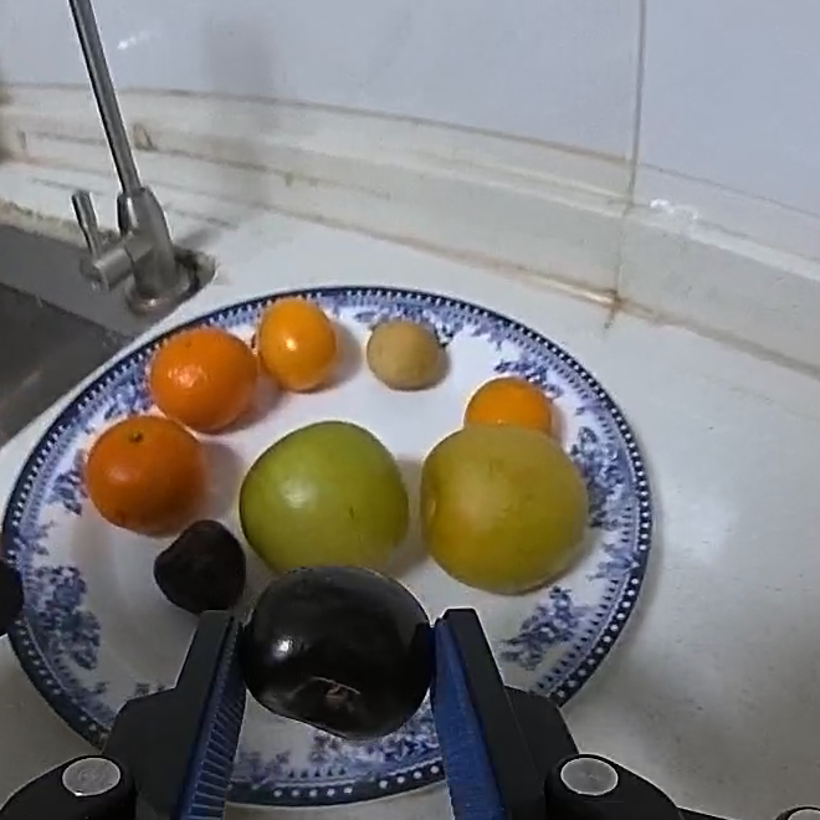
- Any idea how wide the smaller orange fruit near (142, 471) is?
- To fit around the smaller orange fruit near (142, 471), the fingers should spread 0.041 m.
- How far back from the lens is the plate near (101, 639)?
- From where the picture was taken, the plate near (101, 639) is about 0.218 m away.
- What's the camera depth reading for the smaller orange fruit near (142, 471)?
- The distance from the camera to the smaller orange fruit near (142, 471) is 0.239 m.
